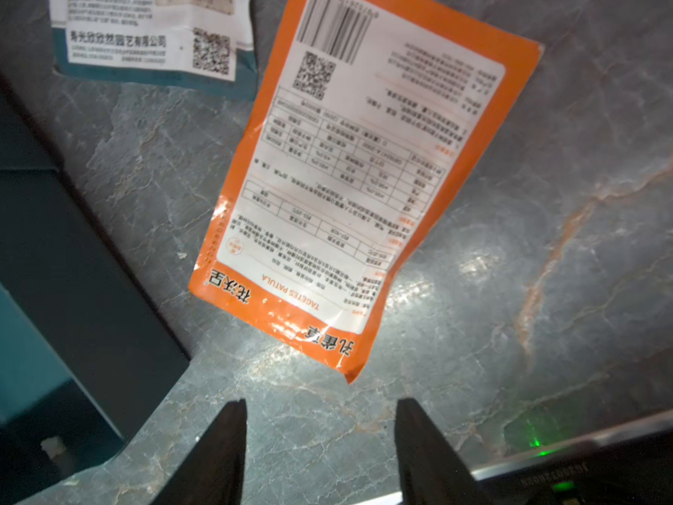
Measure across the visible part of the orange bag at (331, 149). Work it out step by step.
Actual span ≈ 10.8 cm
Edge pixels: (253, 106), (443, 212)
Span in the image = √((443 − 253)² + (212 − 106)²) = 218 px
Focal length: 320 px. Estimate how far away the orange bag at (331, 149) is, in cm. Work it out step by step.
Distance = focal length × actual span / span in the image = 320 × 10.8 / 218 = 15.9 cm
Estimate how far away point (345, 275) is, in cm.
17.4
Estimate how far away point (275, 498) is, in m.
0.22
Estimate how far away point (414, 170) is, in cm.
15.5
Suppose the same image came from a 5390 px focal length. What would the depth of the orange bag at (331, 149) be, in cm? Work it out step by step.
Distance = focal length × actual span / span in the image = 5390 × 10.8 / 218 = 267.0 cm
